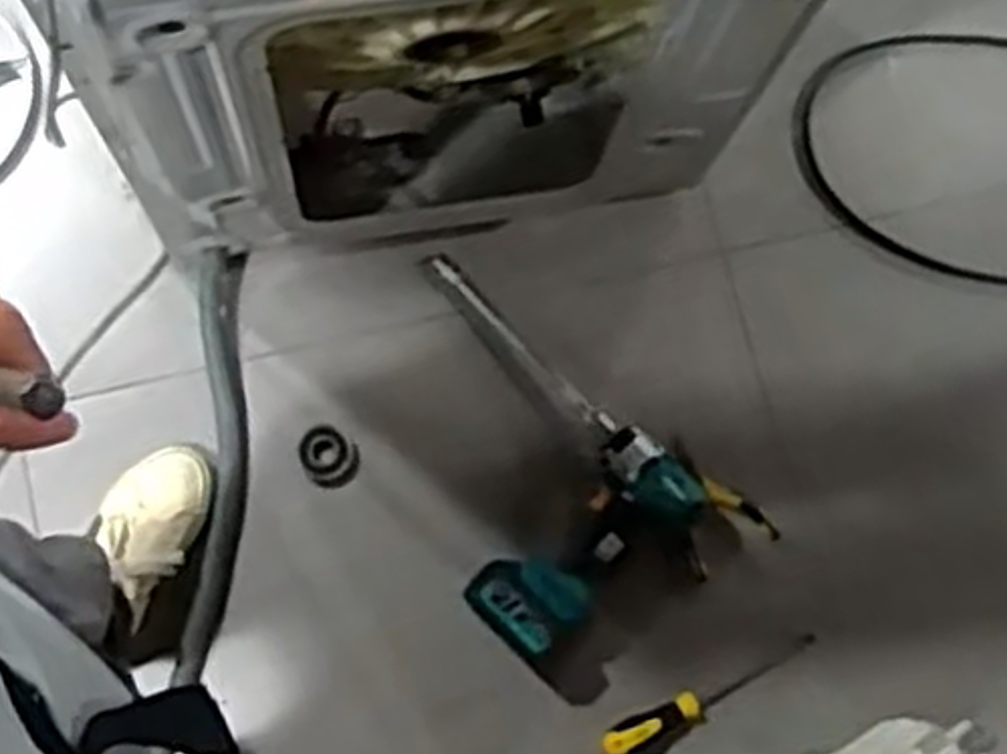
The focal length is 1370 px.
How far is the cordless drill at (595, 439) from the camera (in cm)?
142.6
